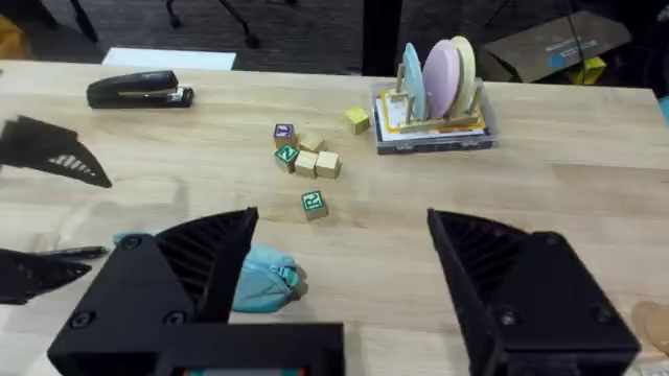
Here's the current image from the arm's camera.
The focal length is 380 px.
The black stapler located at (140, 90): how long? 0.178 meters
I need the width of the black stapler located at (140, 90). 0.064 meters
